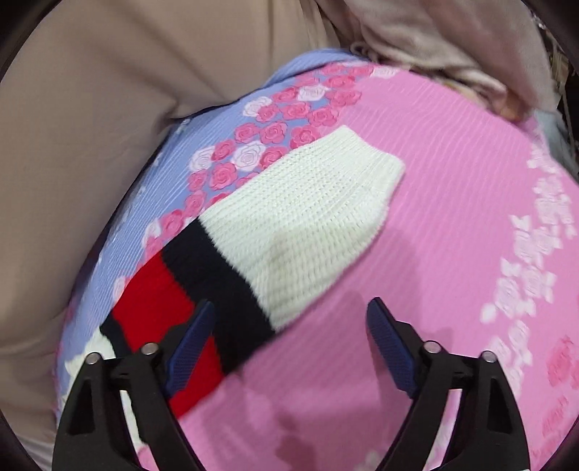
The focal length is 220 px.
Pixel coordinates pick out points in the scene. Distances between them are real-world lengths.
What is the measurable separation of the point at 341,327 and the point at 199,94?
31.4cm

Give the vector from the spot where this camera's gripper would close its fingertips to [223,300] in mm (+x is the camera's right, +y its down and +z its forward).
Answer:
(-46, 0, 11)

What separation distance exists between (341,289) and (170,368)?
0.101m

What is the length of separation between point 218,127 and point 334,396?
29.0cm

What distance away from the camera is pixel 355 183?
136mm

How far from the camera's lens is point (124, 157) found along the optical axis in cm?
25.3

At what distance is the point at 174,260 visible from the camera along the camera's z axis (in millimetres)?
164

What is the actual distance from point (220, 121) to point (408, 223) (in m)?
0.243

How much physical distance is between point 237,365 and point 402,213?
147 mm

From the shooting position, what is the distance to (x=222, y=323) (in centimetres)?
13.6

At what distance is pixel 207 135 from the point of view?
24.1cm

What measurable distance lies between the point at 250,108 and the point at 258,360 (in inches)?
9.97

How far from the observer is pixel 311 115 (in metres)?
0.181

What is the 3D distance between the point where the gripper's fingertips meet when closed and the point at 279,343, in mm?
27

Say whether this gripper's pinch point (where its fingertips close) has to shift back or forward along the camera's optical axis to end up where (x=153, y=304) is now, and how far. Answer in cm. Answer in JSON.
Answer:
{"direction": "forward", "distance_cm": 2.9}

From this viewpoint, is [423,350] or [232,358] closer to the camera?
[423,350]

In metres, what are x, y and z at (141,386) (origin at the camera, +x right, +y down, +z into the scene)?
(-0.048, 0.045, 0.049)

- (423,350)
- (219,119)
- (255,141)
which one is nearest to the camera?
(423,350)

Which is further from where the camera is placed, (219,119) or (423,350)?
(219,119)

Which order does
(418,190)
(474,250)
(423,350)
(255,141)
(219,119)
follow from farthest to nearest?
(219,119) → (255,141) → (418,190) → (474,250) → (423,350)

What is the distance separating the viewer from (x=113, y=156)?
0.239m

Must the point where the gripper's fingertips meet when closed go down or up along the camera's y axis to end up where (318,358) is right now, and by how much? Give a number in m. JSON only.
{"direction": "down", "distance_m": 0.030}

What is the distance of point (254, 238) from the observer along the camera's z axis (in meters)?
0.146

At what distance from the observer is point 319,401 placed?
0.108m

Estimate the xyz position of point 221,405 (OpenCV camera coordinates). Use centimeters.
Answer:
(-5.1, 11.8, 12.7)

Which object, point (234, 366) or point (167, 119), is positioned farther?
point (167, 119)

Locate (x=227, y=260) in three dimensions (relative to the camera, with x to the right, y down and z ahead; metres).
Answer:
(-0.043, 0.010, 0.148)
